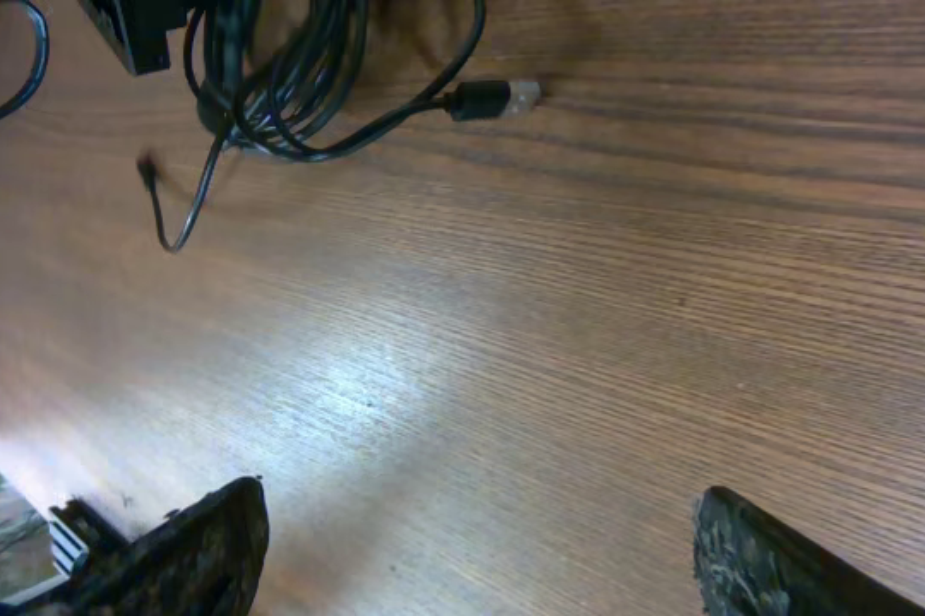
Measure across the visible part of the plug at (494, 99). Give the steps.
Real size: about 3.3 cm
Opposite edges: (445, 103), (539, 96)
Size in pixels = sqrt((539 - 445)^2 + (103 - 96)^2) = 94 px
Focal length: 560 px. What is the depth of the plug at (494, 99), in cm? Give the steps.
Depth = focal length * real size / size in pixels = 560 * 3.3 / 94 = 19.7 cm
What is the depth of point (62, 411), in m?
0.496
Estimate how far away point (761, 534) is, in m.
0.075
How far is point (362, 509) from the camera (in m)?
0.274
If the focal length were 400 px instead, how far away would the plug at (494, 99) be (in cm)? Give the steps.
Depth = focal length * real size / size in pixels = 400 * 3.3 / 94 = 14.0 cm
